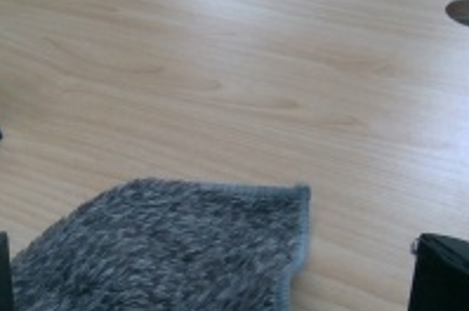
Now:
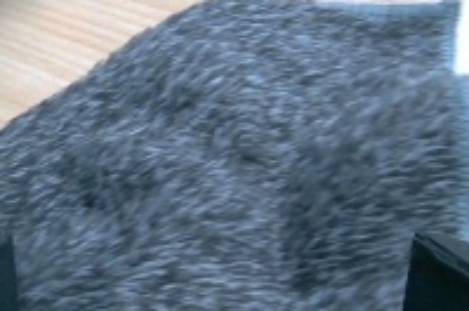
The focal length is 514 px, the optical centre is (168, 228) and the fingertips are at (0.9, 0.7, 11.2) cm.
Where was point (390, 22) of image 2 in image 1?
[258, 200]
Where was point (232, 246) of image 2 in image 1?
out of view
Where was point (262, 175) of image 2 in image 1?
out of view
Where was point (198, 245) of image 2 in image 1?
out of view
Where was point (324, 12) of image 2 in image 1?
[206, 194]
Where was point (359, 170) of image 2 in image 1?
out of view
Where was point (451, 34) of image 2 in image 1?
[305, 210]
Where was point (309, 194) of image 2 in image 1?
out of view
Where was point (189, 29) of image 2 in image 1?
[94, 219]
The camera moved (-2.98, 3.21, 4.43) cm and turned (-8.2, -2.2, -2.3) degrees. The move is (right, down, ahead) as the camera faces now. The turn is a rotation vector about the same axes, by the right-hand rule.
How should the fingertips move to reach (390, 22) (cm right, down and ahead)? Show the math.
Match in image 1: (258, 200)
Lens distortion: small
With the camera's turn undone = (258, 200) rotated by (8.2, 2.2, 2.3) degrees = (283, 129)
Disparity in x = 283 - 390 = -107 px
Pixels from centre = 283 - 168 = 115 px
Depth = (focal length * move right - pixels from centre * move ahead) / disparity = (514 * (-2.98) - 115 * 4.43) / (-107) = (-1531.72 - 509.45) / (-107) = -2041.17 / (-107) = 19.1 cm
Right of the camera = (x - centre x) * depth / focal length = (390 - 168) * 19.1 / 514 = 8.2 cm
Down from the camera = (y - centre y) * depth / focal length = (22 - 228) * 19.1 / 514 = -7.7 cm
Offset = (right, down, depth) - fingertips = (8.2, -7.7, 19.1) - (0.9, 0.7, 11.2) = (7.3, -8.4, 7.9) cm
Would the fingertips close on that exact spot? no
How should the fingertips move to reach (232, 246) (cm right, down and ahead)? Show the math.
Match in image 1: out of view, so can't triangulate
Depth by eye: about 12.5 cm
Right of the camera = (x - centre x) * depth / focal length = (232 - 168) * 12.5 / 514 = 1.6 cm
Down from the camera = (y - centre y) * depth / focal length = (246 - 228) * 12.5 / 514 = 0.4 cm
Offset = (right, down, depth) - fingertips = (1.6, 0.4, 12.5) - (0.9, 0.7, 11.2) = (0.7, -0.3, 1.3) cm
Would the fingertips close on that exact spot? maybe
